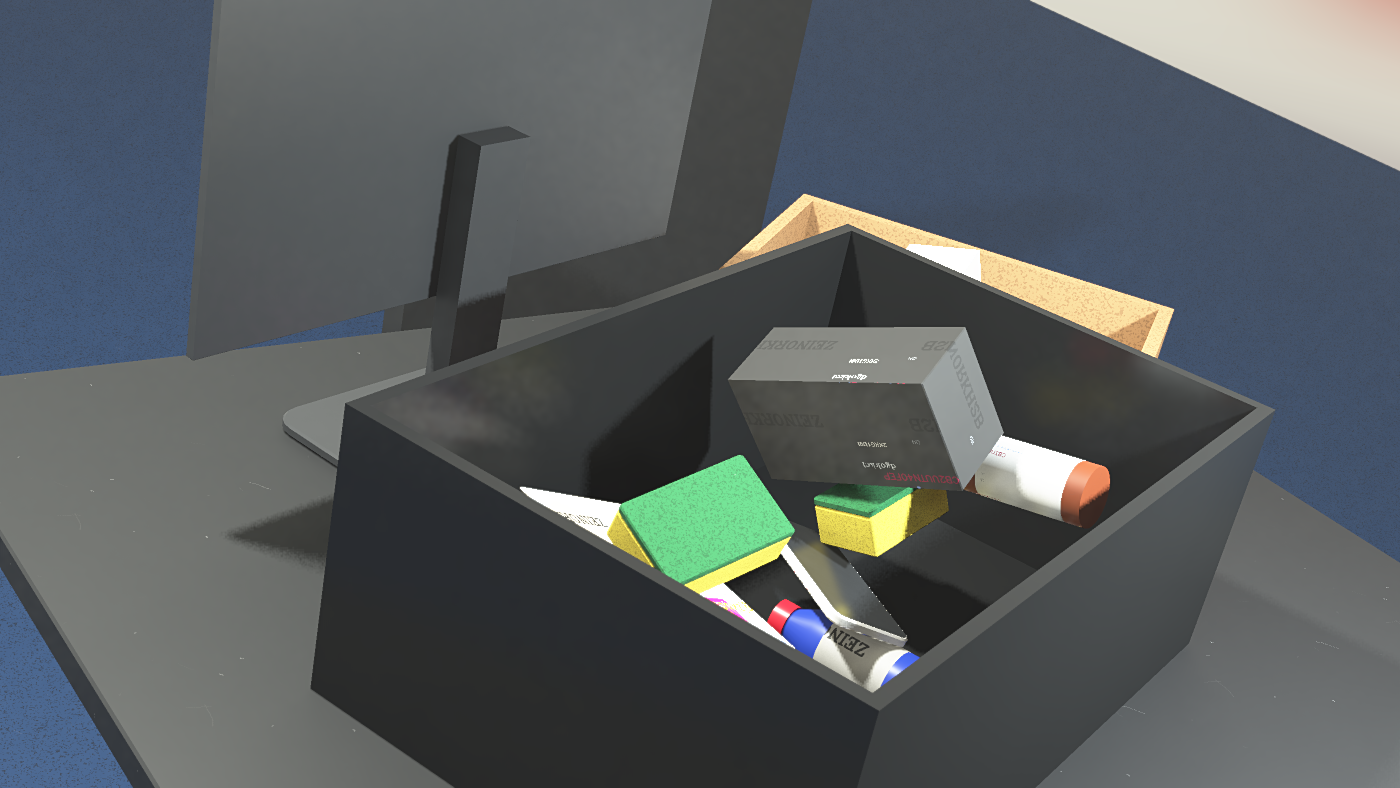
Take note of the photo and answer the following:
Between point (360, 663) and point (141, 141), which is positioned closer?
point (360, 663)

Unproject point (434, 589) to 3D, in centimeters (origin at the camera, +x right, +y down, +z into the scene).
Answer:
(-16.5, 12.2, 116.3)

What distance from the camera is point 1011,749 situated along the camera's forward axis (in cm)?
122.7

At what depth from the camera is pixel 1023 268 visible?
6.266ft

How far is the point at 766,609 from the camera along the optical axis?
145.6 centimetres

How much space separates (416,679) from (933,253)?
0.830 m

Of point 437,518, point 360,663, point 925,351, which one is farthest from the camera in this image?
point 925,351

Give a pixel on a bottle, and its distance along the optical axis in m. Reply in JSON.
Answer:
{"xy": [1043, 482], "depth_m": 1.368}

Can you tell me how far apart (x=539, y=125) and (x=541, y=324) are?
1.146 feet

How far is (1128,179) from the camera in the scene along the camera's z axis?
5.422 meters

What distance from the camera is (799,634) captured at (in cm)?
136.8

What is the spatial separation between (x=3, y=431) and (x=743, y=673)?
74.1 centimetres

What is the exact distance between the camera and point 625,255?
9.634ft

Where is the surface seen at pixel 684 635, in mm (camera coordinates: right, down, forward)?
(-9, 136, 1049)

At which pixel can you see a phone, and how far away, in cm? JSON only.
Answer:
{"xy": [839, 587], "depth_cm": 137.4}

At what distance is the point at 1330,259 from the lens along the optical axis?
5123mm

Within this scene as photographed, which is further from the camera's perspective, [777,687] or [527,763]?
[527,763]

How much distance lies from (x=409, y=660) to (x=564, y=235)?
20.98 inches

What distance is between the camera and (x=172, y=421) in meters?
1.545
